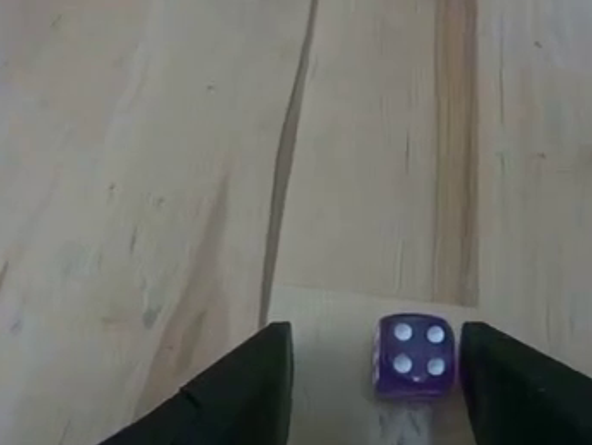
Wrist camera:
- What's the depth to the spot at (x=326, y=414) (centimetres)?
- 10.5 centimetres
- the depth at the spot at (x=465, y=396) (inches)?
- 4.0 inches
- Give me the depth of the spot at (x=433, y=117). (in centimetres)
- 13.6 centimetres
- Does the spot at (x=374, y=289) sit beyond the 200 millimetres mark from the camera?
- Nope
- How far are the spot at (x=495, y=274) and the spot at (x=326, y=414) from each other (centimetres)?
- 4.7 centimetres
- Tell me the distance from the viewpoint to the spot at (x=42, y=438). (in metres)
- 0.104 metres
